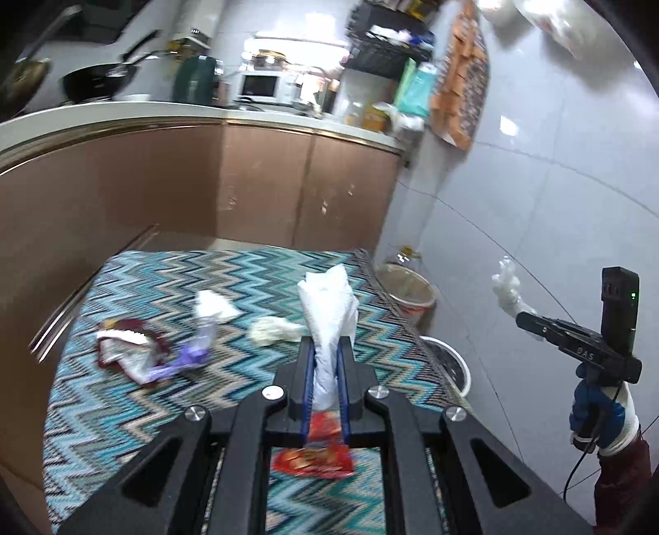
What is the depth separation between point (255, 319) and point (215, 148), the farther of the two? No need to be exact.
Point (215, 148) sits 63 cm further back.
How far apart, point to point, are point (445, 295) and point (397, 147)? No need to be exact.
My estimate is 75 cm.
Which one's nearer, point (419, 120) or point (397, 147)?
Point (419, 120) is closest.
